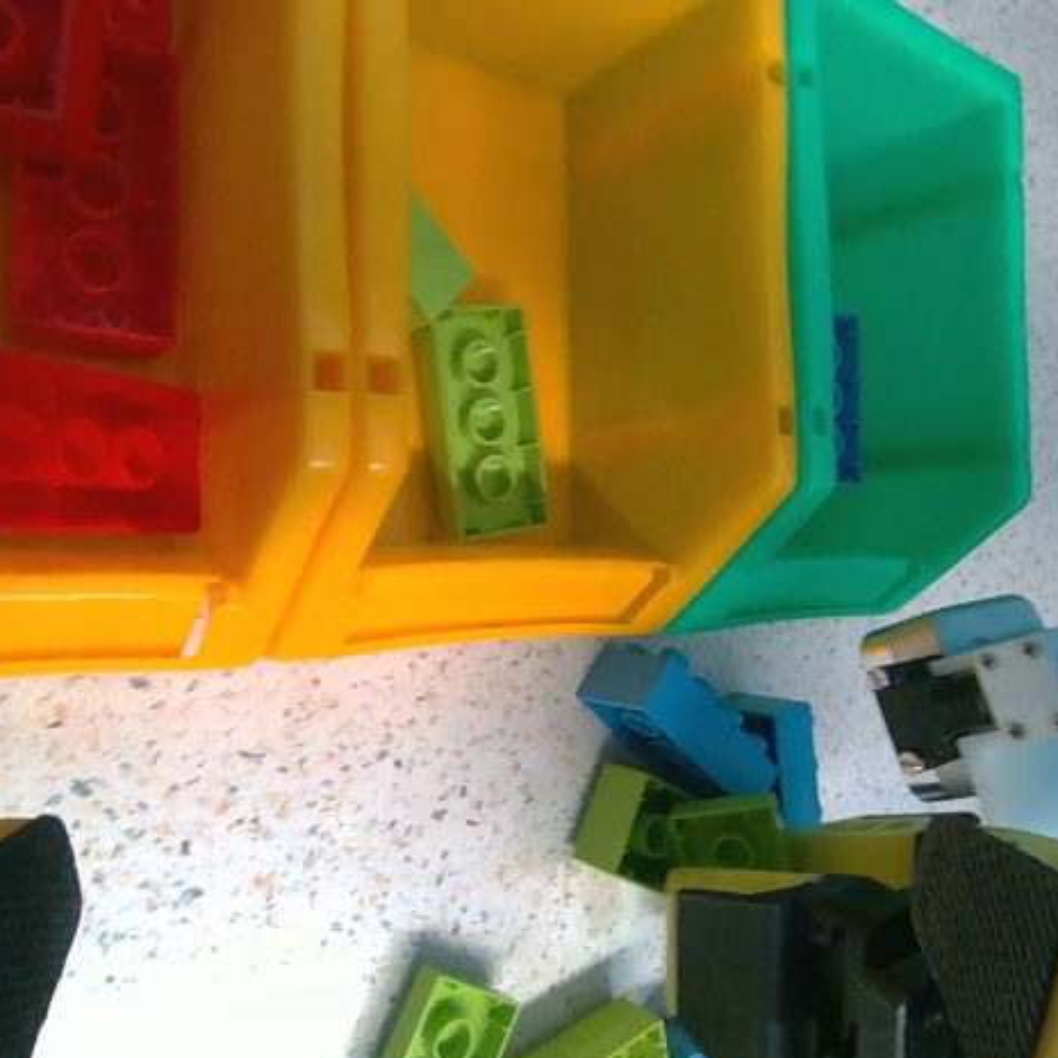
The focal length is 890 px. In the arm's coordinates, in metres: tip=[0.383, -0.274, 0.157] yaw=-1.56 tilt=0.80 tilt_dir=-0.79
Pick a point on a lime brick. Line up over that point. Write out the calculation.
Lime brick: pixel (488, 419)
Where the gripper would land: (145, 713)
Offset right in the image ≈ 0.089 m
Offset up in the image ≈ 0.077 m
Image right, in the arm's axes = (cos(yaw), sin(yaw)) = (cos(-1.56), sin(-1.56)) = (0.011, -1.000)
Image up, in the arm's axes = (-sin(yaw), cos(yaw)) = (1.000, 0.011)
Move = offset right × image right + offset up × image up = 0.089 × (0.011, -1.000) + 0.077 × (1.000, 0.011) = (0.078, -0.088) m
New position = tip + move = (0.383, -0.274) + (0.078, -0.088) = (0.461, -0.362) m
Distance to move = √(0.078² + (-0.088)²) = 0.118 m
Lined up to begin with (within 0.02 m)? 0.118 ≥ 0.02, so no
